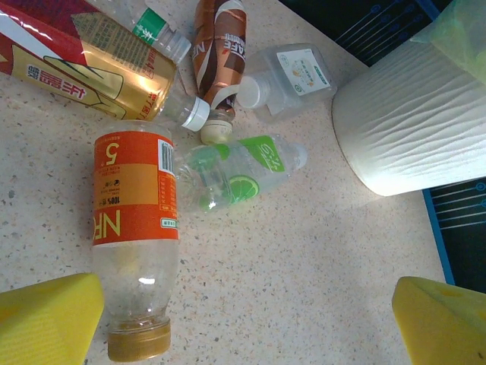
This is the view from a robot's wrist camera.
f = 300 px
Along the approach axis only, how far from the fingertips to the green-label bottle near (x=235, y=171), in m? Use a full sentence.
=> Depth-wise, along the approach, the green-label bottle near (x=235, y=171) lies in front of the fingers by 0.162 metres.
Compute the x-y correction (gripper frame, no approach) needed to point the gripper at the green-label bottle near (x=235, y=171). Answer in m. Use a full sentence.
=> It's 0.010 metres to the left and 0.034 metres down in the gripper's frame.
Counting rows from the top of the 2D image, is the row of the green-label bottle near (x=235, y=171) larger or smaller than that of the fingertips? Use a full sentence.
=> The row number is smaller for the green-label bottle near (x=235, y=171).
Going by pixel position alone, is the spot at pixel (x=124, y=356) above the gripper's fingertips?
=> No.
